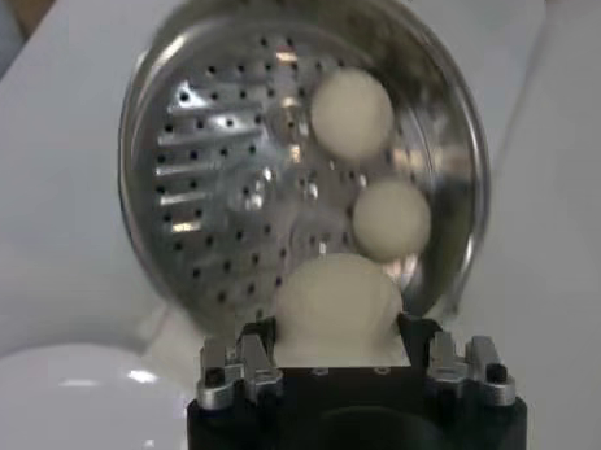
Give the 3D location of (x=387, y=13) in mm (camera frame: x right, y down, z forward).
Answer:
(73, -176, 354)

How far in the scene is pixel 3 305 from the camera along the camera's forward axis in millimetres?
423

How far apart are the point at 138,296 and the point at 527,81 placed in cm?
68.0

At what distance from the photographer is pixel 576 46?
64.3 cm

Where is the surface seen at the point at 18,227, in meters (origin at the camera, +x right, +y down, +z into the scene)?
(-0.278, 0.003, 0.433)

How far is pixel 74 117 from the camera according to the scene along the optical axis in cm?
45.9

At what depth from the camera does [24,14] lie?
902mm

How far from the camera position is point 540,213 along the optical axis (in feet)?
1.835

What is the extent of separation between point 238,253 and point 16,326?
0.247 meters

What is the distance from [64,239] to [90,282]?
51mm

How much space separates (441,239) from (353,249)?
0.081 m

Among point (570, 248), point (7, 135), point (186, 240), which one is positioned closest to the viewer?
point (186, 240)

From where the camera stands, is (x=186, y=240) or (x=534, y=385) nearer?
(x=186, y=240)

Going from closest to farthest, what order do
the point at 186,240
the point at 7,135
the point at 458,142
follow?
the point at 186,240 < the point at 458,142 < the point at 7,135

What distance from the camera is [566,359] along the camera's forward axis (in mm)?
441

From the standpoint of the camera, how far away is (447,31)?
25.35 inches

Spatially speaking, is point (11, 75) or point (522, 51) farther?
point (522, 51)

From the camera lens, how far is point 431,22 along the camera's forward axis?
2.079ft

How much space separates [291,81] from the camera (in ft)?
1.265

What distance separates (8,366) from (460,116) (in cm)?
46.9

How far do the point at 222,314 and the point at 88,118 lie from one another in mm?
271

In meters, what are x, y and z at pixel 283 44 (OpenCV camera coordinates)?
(-0.015, -0.161, 0.384)

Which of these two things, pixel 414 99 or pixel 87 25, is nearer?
pixel 414 99
